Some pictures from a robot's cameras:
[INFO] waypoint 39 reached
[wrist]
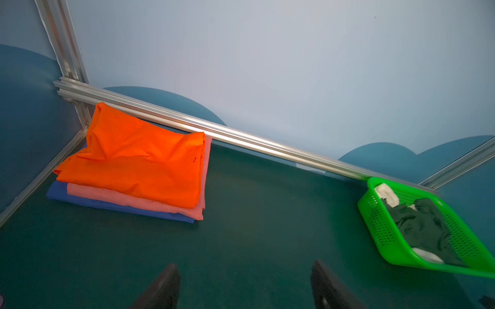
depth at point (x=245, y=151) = 56.3 centimetres
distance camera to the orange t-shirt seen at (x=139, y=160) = 32.9 centimetres
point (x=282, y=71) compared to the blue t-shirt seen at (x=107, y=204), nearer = the blue t-shirt seen at (x=107, y=204)
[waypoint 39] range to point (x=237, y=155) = 53.6 centimetres
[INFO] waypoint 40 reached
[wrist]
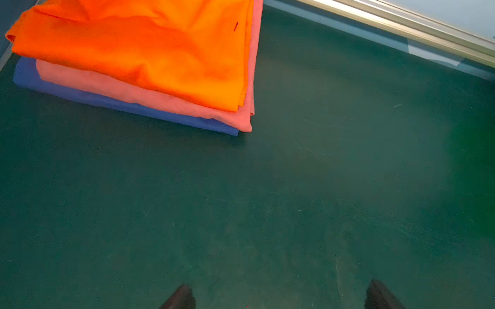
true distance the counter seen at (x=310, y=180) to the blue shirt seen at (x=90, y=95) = 29.0 centimetres
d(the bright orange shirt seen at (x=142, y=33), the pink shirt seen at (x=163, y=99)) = 6.9 centimetres
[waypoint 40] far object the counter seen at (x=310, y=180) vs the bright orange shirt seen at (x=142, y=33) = the counter
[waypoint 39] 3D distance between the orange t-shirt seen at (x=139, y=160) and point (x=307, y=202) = 44.3 centimetres
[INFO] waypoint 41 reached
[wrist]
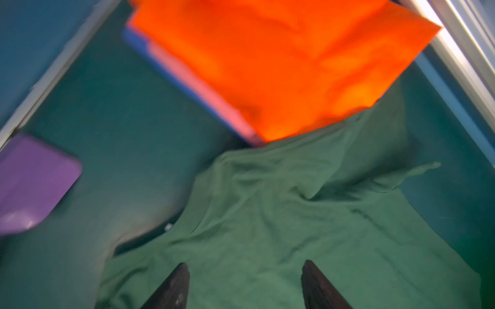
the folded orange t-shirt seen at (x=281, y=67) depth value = 16.2 centimetres
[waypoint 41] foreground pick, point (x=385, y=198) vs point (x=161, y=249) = point (x=161, y=249)
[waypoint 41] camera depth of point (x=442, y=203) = 31.3 centimetres
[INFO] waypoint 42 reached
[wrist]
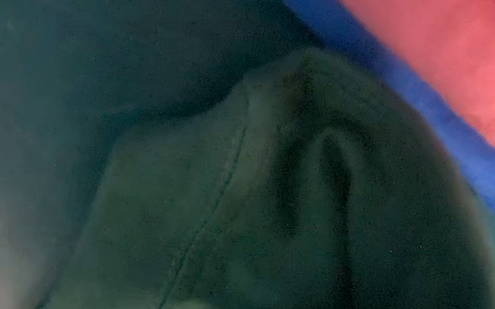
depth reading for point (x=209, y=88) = 9.7 centimetres
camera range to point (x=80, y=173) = 9.4 centimetres
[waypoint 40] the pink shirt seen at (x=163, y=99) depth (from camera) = 28.7 centimetres
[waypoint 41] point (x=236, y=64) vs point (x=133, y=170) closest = point (x=236, y=64)
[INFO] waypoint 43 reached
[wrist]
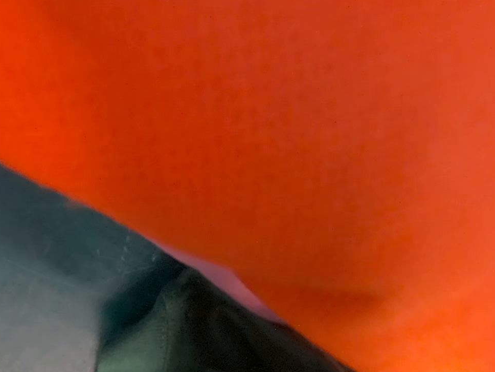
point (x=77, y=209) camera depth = 10.8 centimetres
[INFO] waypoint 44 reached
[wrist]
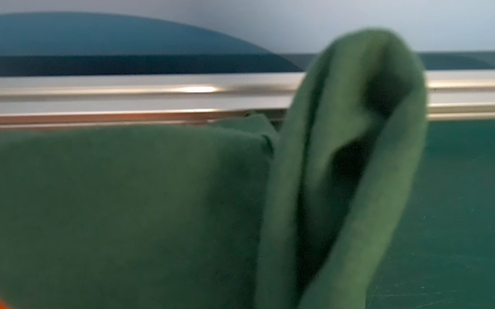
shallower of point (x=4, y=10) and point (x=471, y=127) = point (x=4, y=10)
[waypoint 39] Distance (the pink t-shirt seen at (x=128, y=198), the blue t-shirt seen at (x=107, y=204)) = 5.1 centimetres
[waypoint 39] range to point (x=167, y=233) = 33.8 centimetres
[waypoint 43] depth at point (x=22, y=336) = 10.5 centimetres
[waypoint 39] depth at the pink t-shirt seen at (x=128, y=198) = 30.7 centimetres
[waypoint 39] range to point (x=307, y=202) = 51.5 centimetres
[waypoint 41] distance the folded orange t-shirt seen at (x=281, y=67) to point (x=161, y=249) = 24.1 centimetres
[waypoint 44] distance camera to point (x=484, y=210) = 32.6 centimetres
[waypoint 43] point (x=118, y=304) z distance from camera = 11.9 centimetres
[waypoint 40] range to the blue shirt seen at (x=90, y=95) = 30.7 centimetres
